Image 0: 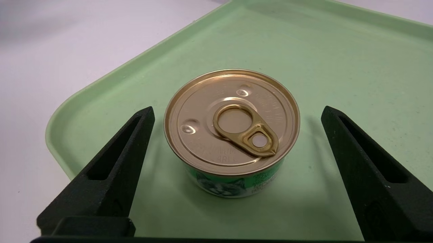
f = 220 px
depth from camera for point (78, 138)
Measured from the camera, point (78, 138) is 15.0 cm away.

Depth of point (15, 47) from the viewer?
The range from the camera to point (15, 47) is 23.2 cm.

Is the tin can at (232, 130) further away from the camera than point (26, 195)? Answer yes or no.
no

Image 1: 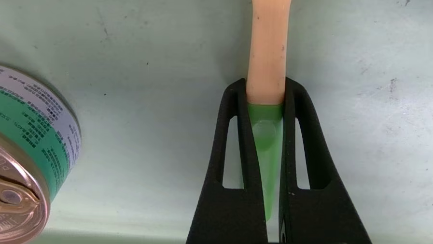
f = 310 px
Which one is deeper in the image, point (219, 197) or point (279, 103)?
When point (279, 103) and point (219, 197) are compared by camera distance, the farther is point (279, 103).

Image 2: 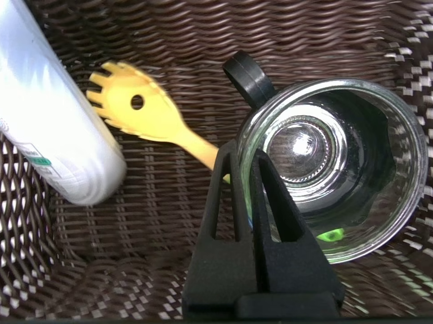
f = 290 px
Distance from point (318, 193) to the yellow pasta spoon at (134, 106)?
The straight-line distance between the yellow pasta spoon at (134, 106) and point (318, 193) is 11.9 cm.

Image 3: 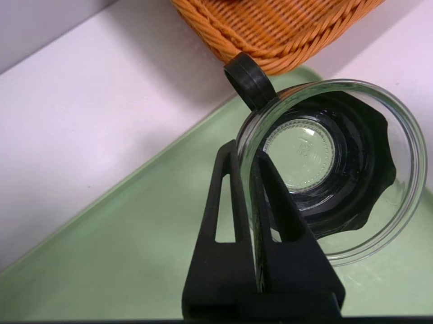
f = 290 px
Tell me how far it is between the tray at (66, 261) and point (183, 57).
The tray at (66, 261) and point (183, 57) are 21.6 cm apart.

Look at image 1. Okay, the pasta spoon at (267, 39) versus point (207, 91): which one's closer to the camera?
Looking at the pasta spoon at (267, 39) and point (207, 91), the camera sits closer to the pasta spoon at (267, 39).

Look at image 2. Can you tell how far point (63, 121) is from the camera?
The distance from the camera to point (63, 121) is 12.9 cm.

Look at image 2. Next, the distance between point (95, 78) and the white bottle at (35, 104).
Point (95, 78) and the white bottle at (35, 104) sit about 6.7 cm from each other.

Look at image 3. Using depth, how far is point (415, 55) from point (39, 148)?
Point (415, 55) and point (39, 148) sit about 38.6 cm from each other.

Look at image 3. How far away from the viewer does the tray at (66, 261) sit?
The tray at (66, 261) sits 24.0 cm from the camera.

